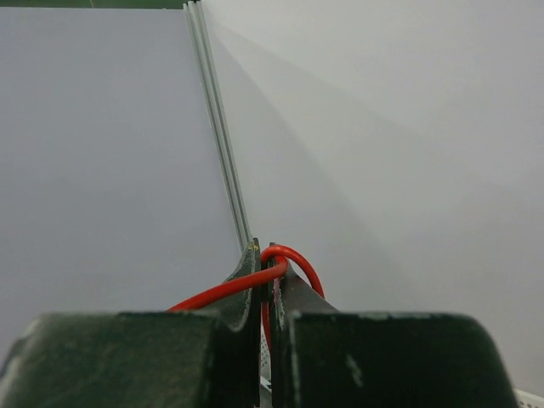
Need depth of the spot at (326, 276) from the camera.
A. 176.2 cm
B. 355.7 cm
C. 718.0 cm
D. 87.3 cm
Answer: D. 87.3 cm
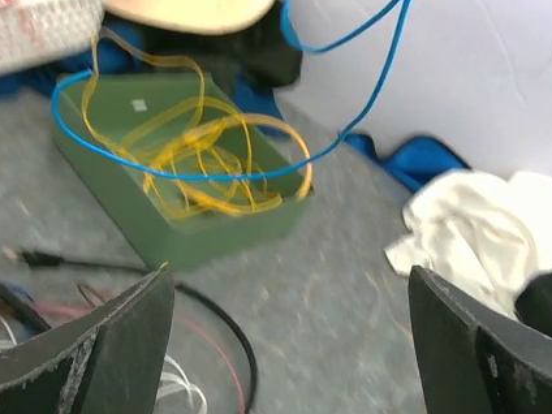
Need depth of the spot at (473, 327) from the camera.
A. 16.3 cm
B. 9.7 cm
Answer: B. 9.7 cm
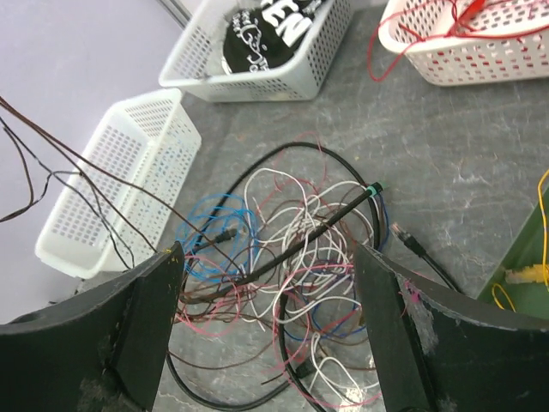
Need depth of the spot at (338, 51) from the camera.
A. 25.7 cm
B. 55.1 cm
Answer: B. 55.1 cm
